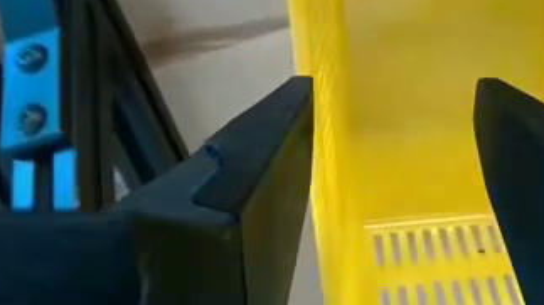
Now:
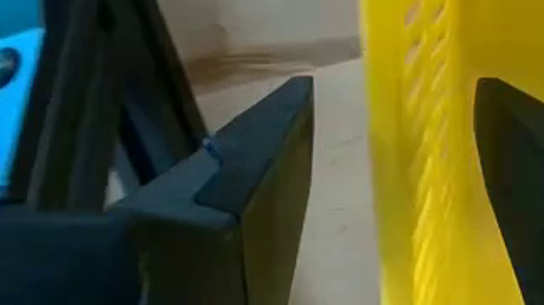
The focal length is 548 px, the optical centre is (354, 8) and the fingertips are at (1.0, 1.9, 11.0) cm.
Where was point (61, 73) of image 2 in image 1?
[74, 59]
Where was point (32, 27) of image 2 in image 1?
[50, 28]
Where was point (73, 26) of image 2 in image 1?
[75, 25]
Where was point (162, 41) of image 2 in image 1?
[125, 31]
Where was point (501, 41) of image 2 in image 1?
[368, 26]
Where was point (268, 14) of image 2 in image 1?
[203, 7]
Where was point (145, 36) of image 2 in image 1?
[114, 28]
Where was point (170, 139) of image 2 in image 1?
[138, 100]
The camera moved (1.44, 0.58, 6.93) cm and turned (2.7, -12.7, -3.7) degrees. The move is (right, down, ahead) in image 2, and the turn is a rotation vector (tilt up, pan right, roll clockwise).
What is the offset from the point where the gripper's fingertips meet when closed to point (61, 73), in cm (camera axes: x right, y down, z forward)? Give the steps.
Same point in image 1: (74, 59)
Lens distortion: small
Without the rotation = (74, 59) rotated by (-2.7, 12.7, 3.7) degrees = (210, 67)
Parallax in x = 210 - 61 = 149 px
Pixels from centre = 210 - 354 = -144 px
Depth = (focal length · move right - pixels from centre · move ahead) / parallax = (548 · 1.44 - (-144) · 6.93) / 149 = (789.12 - (-997.92)) / 149 = 1787.04 / 149 = 12.0 cm
Right of the camera = (x - centre x) · depth / focal length = (61 - 354) · 12.0 / 548 = -6.4 cm
Down from the camera = (y - centre y) · depth / focal length = (73 - 8) · 12.0 / 548 = 1.4 cm
From the fingertips = (right, down, depth) - fingertips = (-6.4, 1.4, 12.0) - (1.0, 1.9, 11.0) = (-7.4, -0.5, 1.0) cm
Between the fingers? no
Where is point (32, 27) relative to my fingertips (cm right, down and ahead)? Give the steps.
Same point in image 1: (50, 28)
Lens distortion: small
Without the rotation = (50, 28) rotated by (-2.7, 12.7, 3.7) degrees = (192, 37)
Parallax in x = 192 - 32 = 160 px
Pixels from centre = 192 - 354 = -162 px
Depth = (focal length · move right - pixels from centre · move ahead) / parallax = (548 · 1.44 - (-162) · 6.93) / 160 = (789.12 - (-1122.66)) / 160 = 1911.78 / 160 = 11.9 cm
Right of the camera = (x - centre x) · depth / focal length = (32 - 354) · 11.9 / 548 = -7.0 cm
Down from the camera = (y - centre y) · depth / focal length = (27 - 8) · 11.9 / 548 = 0.4 cm
From the fingertips = (right, down, depth) - fingertips = (-7.0, 0.4, 11.9) - (1.0, 1.9, 11.0) = (-8.0, -1.5, 0.9) cm
Between the fingers? no
